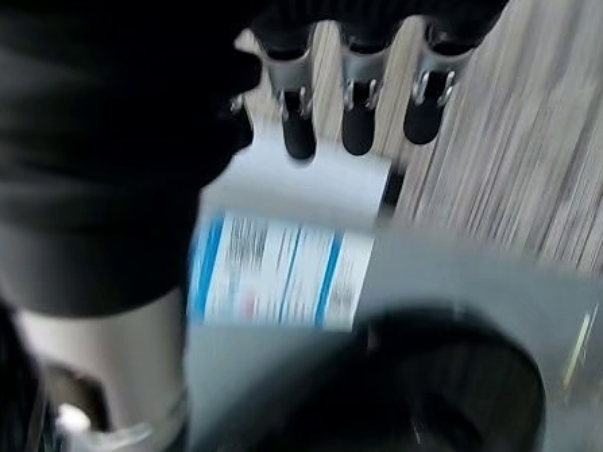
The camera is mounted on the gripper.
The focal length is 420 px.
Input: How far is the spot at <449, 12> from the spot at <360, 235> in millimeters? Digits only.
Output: 215
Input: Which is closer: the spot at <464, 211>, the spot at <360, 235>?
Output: spot at <360, 235>
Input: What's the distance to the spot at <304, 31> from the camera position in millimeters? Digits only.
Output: 97
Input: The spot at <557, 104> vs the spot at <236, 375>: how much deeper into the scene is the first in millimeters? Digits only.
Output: 433
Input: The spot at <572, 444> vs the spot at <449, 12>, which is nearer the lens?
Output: spot at <449, 12>
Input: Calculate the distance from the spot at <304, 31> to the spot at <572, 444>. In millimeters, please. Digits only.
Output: 640
